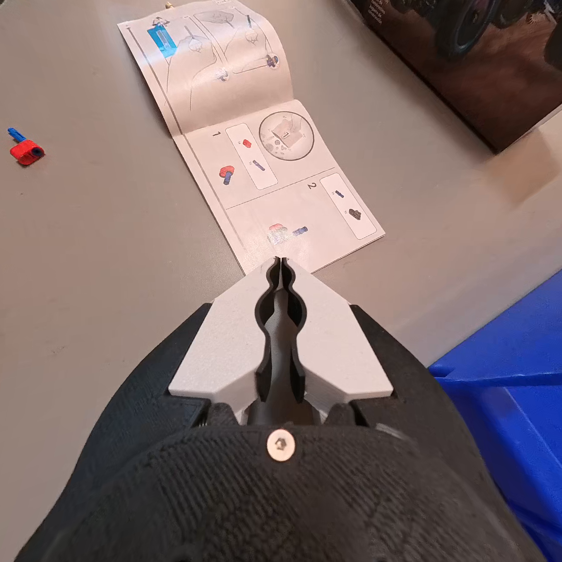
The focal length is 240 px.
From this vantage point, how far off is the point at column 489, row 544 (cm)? roughly 3.8 centimeters
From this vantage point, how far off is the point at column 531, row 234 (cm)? roughly 18.8 centimeters
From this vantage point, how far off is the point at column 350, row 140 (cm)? roughly 19.3 centimeters
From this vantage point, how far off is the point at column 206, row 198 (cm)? roughly 16.2 centimeters
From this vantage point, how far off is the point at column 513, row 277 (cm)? roughly 17.5 centimeters
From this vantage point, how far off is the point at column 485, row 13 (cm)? roughly 16.9 centimeters
